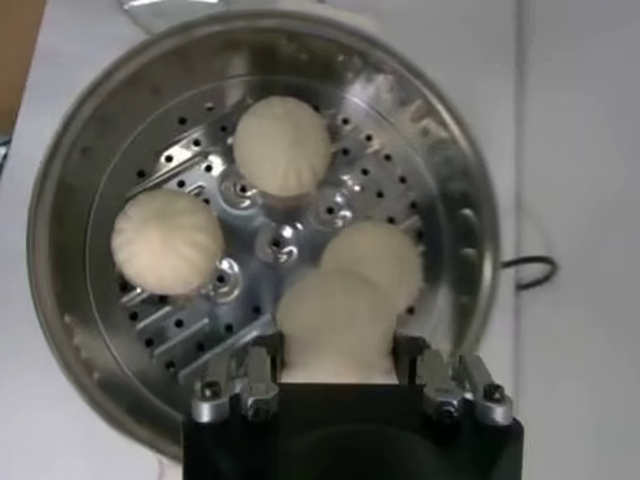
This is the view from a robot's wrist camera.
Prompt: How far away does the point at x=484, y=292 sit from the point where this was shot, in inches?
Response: 11 inches

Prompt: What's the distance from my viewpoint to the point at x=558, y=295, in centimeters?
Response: 53 centimeters

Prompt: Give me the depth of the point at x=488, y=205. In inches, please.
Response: 12 inches

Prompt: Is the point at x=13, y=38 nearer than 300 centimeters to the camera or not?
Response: yes

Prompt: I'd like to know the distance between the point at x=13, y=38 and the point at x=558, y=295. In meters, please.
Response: 1.57 meters

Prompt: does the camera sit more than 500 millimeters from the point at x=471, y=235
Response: no

